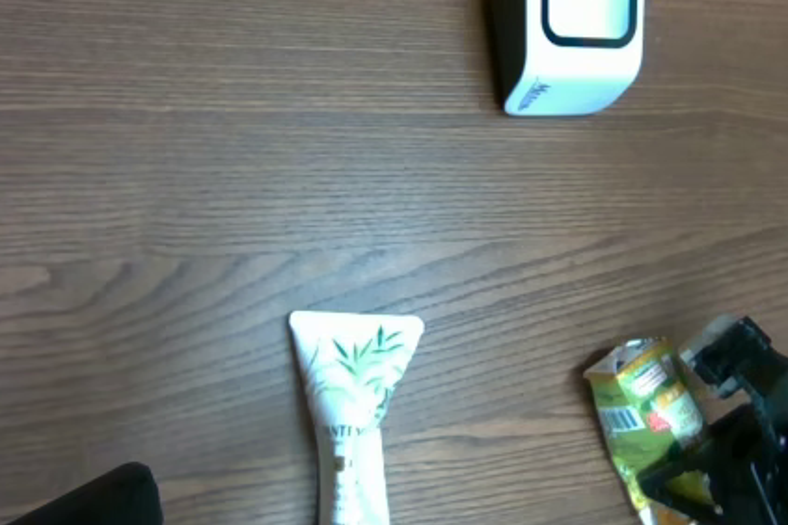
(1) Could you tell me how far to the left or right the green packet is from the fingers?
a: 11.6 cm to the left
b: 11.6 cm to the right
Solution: b
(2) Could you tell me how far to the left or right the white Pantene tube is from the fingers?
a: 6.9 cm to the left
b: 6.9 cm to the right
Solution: a
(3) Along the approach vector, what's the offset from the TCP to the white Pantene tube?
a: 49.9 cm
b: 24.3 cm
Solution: b
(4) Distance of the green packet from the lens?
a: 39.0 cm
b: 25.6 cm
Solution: a
